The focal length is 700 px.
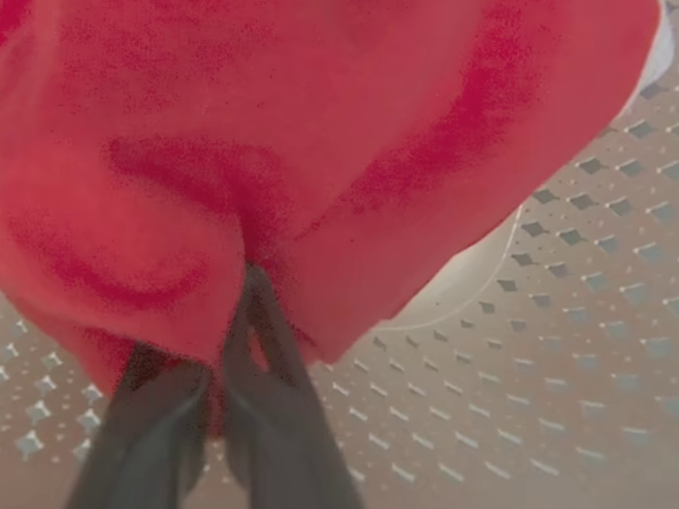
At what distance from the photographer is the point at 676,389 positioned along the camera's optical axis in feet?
0.686

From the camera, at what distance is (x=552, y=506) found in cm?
18.2

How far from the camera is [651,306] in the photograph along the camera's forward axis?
0.232m

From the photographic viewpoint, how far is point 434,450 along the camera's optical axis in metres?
0.207

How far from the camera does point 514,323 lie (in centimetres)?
26.9

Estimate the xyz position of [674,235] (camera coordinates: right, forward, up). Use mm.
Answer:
(101, 232, 6)

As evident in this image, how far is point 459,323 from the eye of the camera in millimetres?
282

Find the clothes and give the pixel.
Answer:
(246, 37)

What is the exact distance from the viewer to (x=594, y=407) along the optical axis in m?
0.219

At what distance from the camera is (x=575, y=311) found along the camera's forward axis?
0.253 meters
